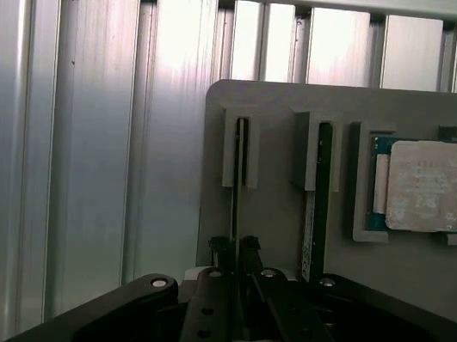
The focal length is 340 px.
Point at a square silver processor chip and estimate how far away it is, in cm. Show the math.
Position in the image: (427, 201)
Opposite edges: (426, 231), (428, 141)
Size in the image = sqrt((428 - 426)**2 + (231 - 141)**2) = 90 px
True size ~ 4.3 cm
Depth = focal length * true size / size in the image = 340 * 4.3 / 90 = 16.2 cm
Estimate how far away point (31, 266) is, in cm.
17.5
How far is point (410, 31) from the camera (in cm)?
17.7
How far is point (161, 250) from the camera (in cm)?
17.5
